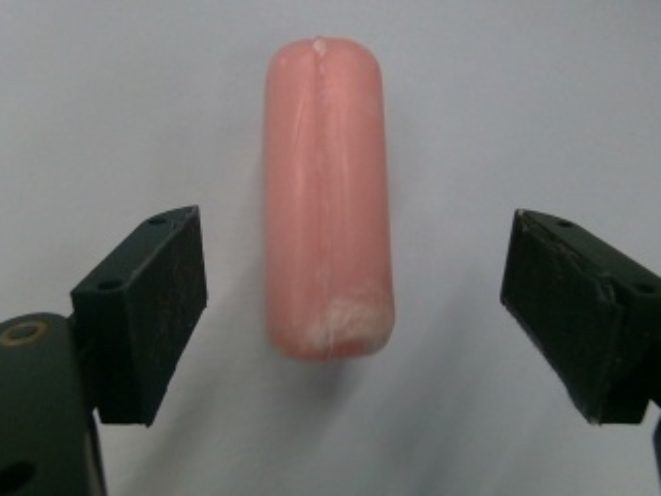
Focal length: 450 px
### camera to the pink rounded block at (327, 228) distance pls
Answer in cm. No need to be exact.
10 centimeters

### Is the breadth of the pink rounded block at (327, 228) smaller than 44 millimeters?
yes

